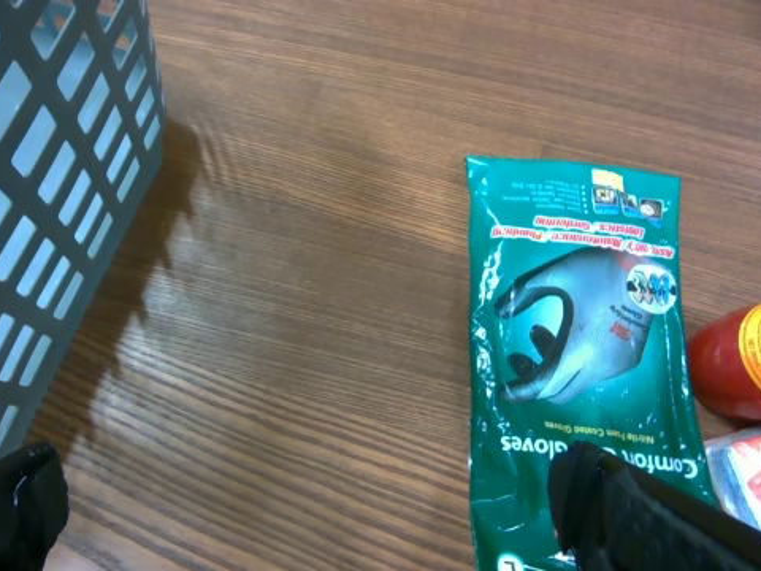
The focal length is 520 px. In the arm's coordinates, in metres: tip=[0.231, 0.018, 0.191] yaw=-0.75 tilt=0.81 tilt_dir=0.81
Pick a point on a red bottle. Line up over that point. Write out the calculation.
Red bottle: at (755, 349)
Going straight down, the gripper lands at: (308, 474)
Offset right in the image ≈ 0.229 m
Offset up in the image ≈ 0.061 m
Image right, in the arm's axes = (cos(yaw), sin(yaw)) = (cos(-0.75), sin(-0.75)) = (0.732, -0.682)
Image up, in the arm's axes = (-sin(yaw), cos(yaw)) = (0.682, 0.732)
Move = offset right * image right + offset up * image up = 0.229 * (0.732, -0.682) + 0.061 * (0.682, 0.732) = (0.209, -0.112) m
Goal = tip + move = (0.231, 0.018) + (0.209, -0.112) = (0.440, -0.094) m
Length of the move = sqrt(0.209^2 + (-0.112)^2) = 0.237 m
Lined up to begin with (within 0.02 m)? 0.237 >= 0.02, so no
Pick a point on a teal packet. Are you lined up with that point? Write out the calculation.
Teal packet: at (576, 319)
Going straight down, the gripper lands at: (308, 474)
Offset right in the image ≈ 0.157 m
Offset up in the image ≈ 0.086 m
Image right, in the arm's axes = (cos(yaw), sin(yaw)) = (cos(-0.75), sin(-0.75)) = (0.732, -0.682)
Image up, in the arm's axes = (-sin(yaw), cos(yaw)) = (0.682, 0.732)
Move = offset right * image right + offset up * image up = 0.157 * (0.732, -0.682) + 0.086 * (0.682, 0.732) = (0.174, -0.044) m
Goal = tip + move = (0.231, 0.018) + (0.174, -0.044) = (0.405, -0.026) m
Length of the move = sqrt(0.174^2 + (-0.044)^2) = 0.179 m
Lined up (within 0.02 m)? 0.179 >= 0.02, so no
